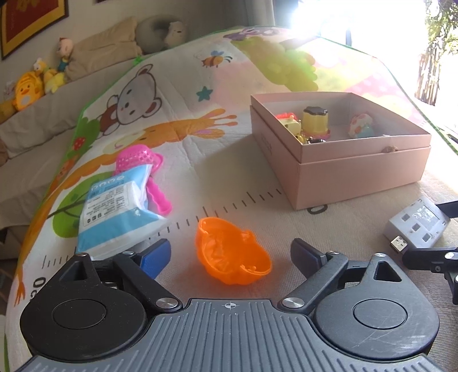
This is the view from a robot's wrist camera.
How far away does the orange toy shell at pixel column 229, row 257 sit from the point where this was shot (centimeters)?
13.4 cm

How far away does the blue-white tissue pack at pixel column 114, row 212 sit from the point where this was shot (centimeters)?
15.9 cm

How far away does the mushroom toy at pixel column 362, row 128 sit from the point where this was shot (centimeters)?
26.2 cm

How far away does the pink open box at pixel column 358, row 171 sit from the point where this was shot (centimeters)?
17.4 cm

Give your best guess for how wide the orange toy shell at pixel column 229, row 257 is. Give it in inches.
1.5 in

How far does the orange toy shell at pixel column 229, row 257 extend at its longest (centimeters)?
5.3 cm

